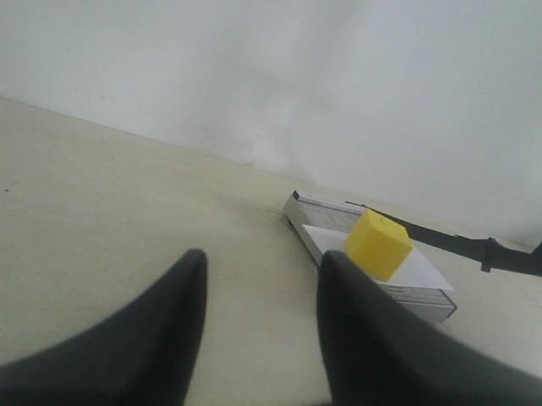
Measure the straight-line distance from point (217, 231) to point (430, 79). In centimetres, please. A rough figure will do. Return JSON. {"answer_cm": 50}
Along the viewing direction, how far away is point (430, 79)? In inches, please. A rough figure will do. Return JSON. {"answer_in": 30}
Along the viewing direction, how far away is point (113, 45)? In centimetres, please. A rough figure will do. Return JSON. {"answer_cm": 60}
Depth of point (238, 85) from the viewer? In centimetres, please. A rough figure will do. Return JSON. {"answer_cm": 68}
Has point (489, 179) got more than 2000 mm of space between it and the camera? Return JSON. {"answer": false}
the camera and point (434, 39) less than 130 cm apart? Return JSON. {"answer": true}
